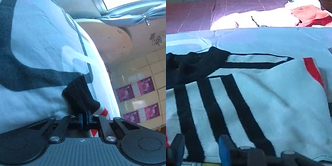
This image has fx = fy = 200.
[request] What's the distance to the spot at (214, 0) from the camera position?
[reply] About 191.0 centimetres.
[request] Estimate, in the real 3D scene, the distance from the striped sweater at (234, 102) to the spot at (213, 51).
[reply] About 15.6 centimetres.
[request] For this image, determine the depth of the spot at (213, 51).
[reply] About 39.9 centimetres.
